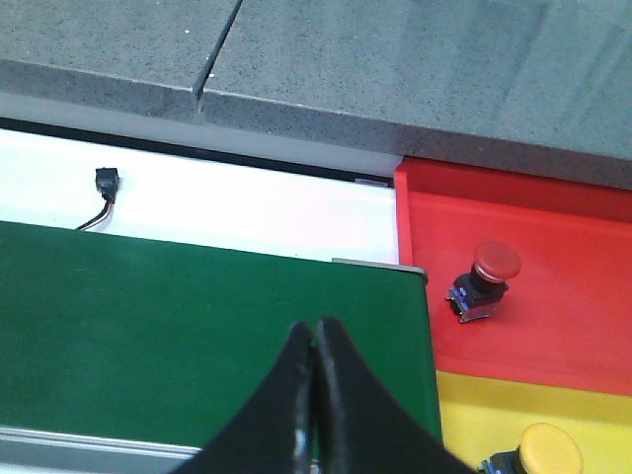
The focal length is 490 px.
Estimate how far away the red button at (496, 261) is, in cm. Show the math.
Physical size ≈ 3.5 cm
Edges: (475, 261), (519, 261)
Size in pixels = 519 - 475 = 44 px
Distance from the camera = focal length · physical size / size in pixels = 490 · 3.5 / 44 = 39.0 cm
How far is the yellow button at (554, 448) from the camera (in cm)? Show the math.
Physical size ≈ 3.7 cm
Edges: (519, 448), (578, 448)
Size in pixels = 578 - 519 = 59 px
Distance from the camera = focal length · physical size / size in pixels = 490 · 3.7 / 59 = 30.7 cm
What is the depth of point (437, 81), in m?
0.545
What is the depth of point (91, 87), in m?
0.484
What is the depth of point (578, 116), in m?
0.530
